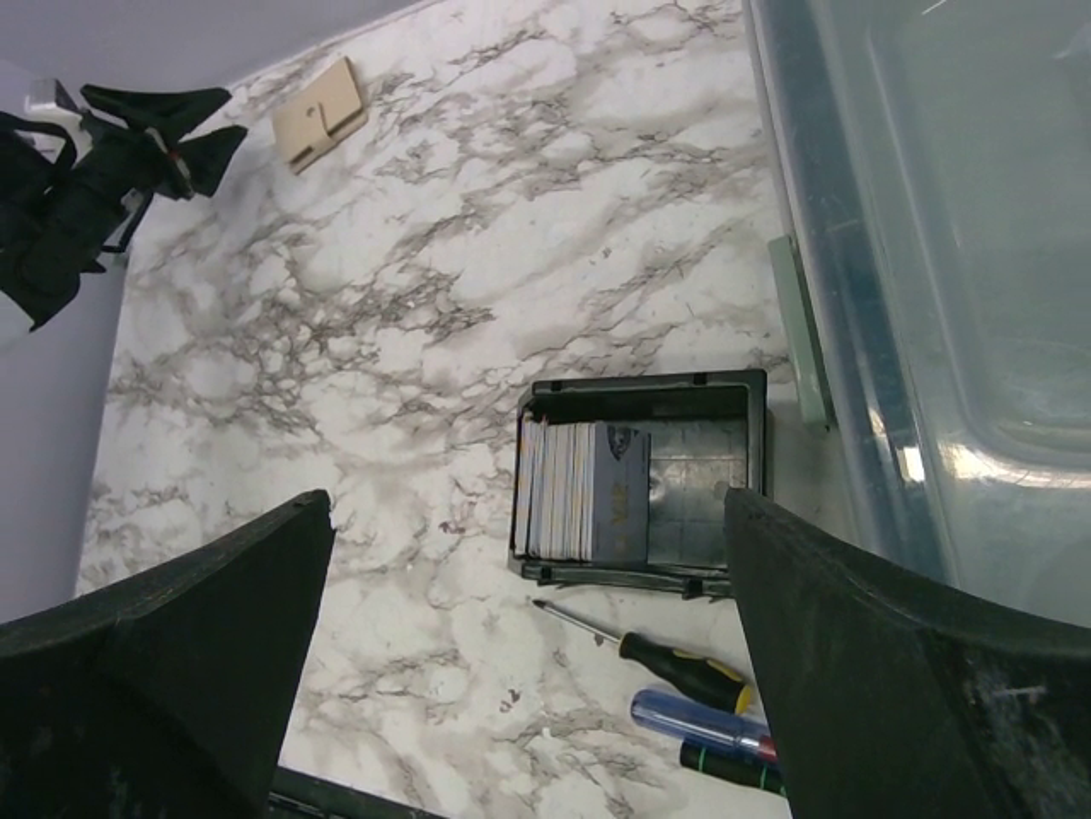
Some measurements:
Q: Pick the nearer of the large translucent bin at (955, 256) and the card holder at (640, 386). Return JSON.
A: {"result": "large translucent bin"}
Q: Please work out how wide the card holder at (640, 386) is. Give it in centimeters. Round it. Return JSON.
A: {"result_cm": 12}
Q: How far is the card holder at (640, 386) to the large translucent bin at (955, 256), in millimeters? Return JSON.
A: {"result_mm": 194}
